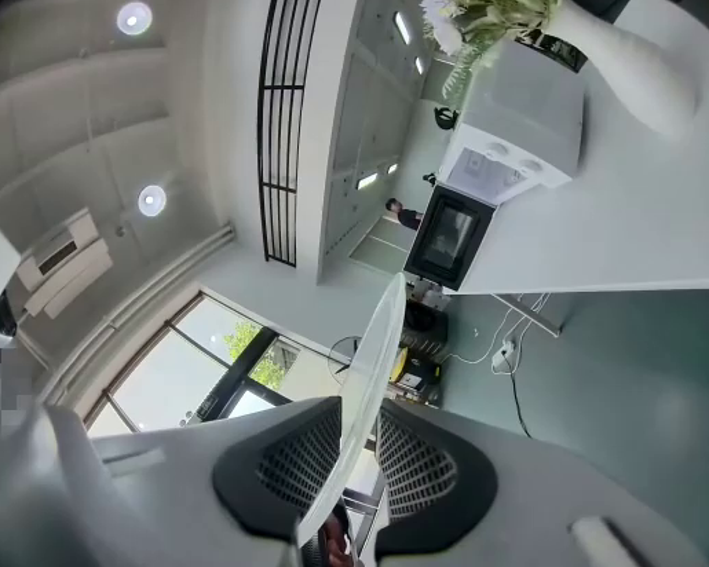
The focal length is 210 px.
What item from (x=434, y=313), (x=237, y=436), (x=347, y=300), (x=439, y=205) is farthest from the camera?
(x=347, y=300)

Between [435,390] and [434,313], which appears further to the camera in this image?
[434,313]

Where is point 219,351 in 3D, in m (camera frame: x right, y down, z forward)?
(-2.337, 1.137, 3.108)

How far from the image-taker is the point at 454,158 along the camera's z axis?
0.45 m

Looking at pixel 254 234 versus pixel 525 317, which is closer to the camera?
pixel 525 317

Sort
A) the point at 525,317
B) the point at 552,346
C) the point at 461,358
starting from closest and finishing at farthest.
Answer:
the point at 552,346 → the point at 525,317 → the point at 461,358

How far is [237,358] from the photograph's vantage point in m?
3.02

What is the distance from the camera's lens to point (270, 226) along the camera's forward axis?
3.83 metres

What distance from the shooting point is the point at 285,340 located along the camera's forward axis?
3.51 m

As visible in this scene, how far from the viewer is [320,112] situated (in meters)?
2.20

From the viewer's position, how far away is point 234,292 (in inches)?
141.87

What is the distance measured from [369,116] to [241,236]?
11.429 feet

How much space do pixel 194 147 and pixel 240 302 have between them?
3145 mm

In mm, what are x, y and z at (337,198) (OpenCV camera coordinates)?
(-306, -1558, 3695)

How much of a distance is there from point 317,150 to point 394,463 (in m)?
3.14

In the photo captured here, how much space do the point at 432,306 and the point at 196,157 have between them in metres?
5.38

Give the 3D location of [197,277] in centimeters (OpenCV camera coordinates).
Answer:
(-318.0, -17.3, 366.5)

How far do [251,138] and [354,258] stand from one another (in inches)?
131.34

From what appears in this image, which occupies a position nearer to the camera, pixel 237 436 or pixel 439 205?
pixel 237 436

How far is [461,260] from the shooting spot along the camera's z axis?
75.3 centimetres

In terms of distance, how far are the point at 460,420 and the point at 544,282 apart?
41.1 centimetres

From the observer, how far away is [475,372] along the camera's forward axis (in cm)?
166.1

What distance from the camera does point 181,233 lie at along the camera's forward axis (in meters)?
3.73
